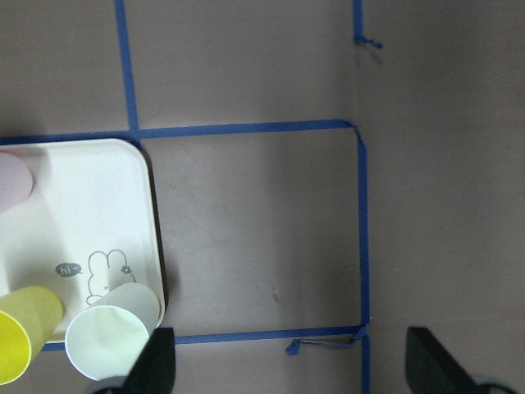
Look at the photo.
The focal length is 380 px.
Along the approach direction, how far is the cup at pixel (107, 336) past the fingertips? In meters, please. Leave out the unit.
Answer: 0.24
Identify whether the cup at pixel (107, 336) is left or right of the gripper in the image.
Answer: left
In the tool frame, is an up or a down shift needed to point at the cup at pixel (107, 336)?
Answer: down
